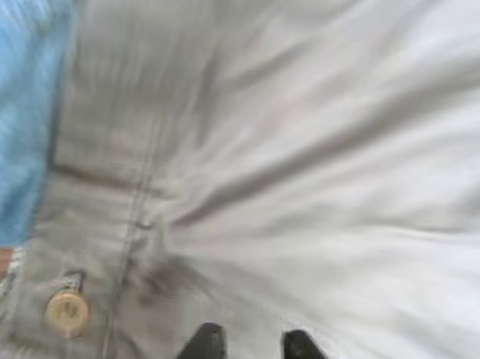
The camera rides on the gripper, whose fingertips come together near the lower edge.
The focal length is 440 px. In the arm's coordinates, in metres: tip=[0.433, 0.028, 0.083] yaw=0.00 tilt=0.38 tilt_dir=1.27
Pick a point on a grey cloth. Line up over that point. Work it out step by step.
Grey cloth: at (370, 163)
Where the gripper would land: (228, 253)
Offset right in the image ~ 0.059 m
Offset up in the image ~ 0.038 m
Image right, in the arm's axes = (cos(yaw), sin(yaw)) = (cos(0.00), sin(0.00)) = (1.000, 0.000)
Image up, in the arm's axes = (-sin(yaw), cos(yaw)) = (0.000, 1.000)
Move = offset right * image right + offset up * image up = 0.059 * (1.000, 0.000) + 0.038 * (0.000, 1.000) = (0.059, 0.038) m
Target = tip + move = (0.433, 0.028) + (0.059, 0.038) = (0.492, 0.066) m
Distance to move = sqrt(0.059**2 + 0.038**2) = 0.070 m
Already lined up (within 0.02 m)? 0.070 >= 0.02, so no
